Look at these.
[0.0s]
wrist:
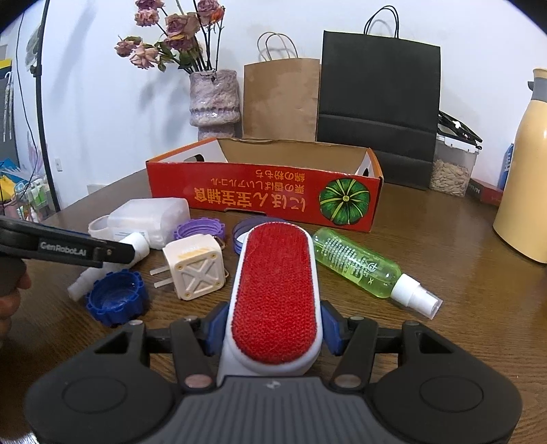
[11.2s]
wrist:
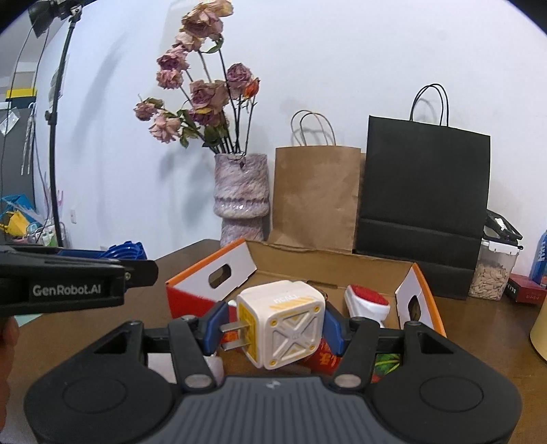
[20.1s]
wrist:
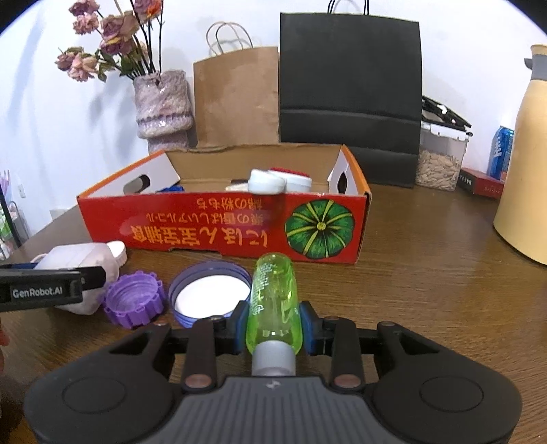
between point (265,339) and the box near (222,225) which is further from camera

The box near (222,225).

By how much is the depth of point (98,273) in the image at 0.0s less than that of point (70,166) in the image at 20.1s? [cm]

52.8 centimetres.

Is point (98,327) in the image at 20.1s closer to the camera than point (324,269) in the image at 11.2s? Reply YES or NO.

YES.

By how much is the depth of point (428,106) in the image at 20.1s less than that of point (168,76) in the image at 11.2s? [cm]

12.0 centimetres.

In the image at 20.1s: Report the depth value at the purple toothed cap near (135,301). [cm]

17.4 centimetres.

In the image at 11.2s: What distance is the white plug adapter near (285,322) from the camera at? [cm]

11.5 centimetres.

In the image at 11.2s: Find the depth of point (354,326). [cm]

9.6 centimetres.

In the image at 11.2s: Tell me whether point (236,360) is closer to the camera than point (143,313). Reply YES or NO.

YES.

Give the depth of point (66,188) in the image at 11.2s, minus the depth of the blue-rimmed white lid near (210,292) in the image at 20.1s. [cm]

96.1 centimetres.

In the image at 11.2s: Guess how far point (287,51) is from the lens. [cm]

50.6 centimetres.

